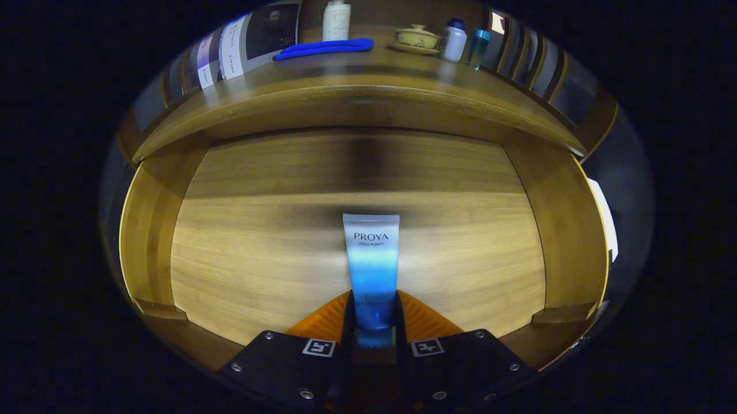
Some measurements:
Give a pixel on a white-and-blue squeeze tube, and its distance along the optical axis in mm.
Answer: <371, 259>, 133 millimeters
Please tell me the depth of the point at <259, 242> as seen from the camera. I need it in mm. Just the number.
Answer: 145
